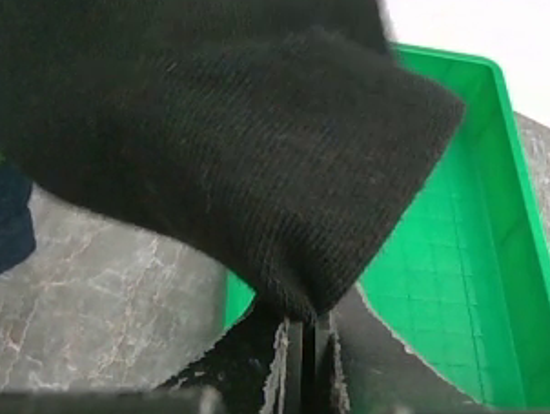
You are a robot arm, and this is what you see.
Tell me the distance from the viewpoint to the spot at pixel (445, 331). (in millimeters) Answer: 555 mm
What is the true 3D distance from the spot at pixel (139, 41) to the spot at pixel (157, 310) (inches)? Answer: 16.7 in
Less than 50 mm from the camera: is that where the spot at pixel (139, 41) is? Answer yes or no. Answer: no
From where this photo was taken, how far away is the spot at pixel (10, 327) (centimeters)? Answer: 50.0 cm
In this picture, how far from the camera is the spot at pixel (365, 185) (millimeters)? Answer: 102 mm
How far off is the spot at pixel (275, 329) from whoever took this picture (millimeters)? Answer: 101 mm
